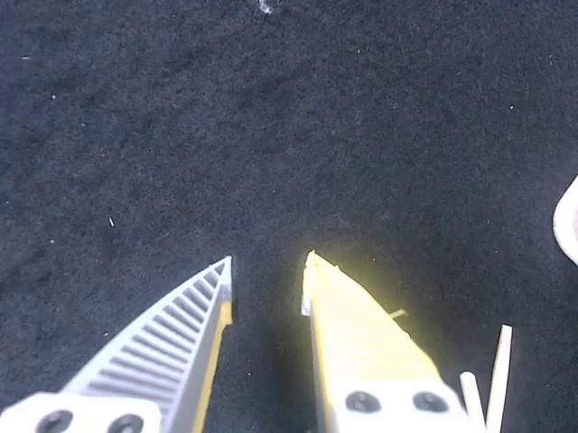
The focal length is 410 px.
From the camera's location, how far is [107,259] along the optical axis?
6.38 inches

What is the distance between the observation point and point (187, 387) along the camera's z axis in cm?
8.7

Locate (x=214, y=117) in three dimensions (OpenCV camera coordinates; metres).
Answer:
(-0.028, -0.040, 0.177)

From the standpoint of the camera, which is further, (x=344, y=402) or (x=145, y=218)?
(x=145, y=218)

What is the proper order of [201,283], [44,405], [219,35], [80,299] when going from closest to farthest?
[44,405], [201,283], [80,299], [219,35]

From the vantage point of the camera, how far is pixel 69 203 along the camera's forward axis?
0.163m

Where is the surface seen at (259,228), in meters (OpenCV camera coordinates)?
(-0.008, 0.008, 0.173)

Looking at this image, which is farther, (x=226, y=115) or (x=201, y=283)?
(x=226, y=115)

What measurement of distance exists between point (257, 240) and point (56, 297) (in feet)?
0.263

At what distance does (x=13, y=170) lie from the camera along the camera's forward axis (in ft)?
0.530

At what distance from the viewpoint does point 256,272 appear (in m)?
0.170

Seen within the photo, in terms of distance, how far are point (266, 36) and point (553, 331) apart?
186mm

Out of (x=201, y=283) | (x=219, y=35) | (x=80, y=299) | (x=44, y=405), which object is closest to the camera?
(x=44, y=405)

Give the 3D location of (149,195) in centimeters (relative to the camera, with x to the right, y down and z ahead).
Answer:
(-5.3, -0.6, 16.8)

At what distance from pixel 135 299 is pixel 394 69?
0.503 feet

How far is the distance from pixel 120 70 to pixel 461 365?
192 millimetres

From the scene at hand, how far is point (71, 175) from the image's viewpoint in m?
0.165

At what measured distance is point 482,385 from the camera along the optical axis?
178mm

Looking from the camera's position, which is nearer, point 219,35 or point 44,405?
point 44,405

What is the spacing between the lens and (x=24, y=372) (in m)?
0.152

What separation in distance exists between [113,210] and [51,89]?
0.183ft

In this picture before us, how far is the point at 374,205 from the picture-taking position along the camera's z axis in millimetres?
182

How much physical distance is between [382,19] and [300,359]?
0.160 metres
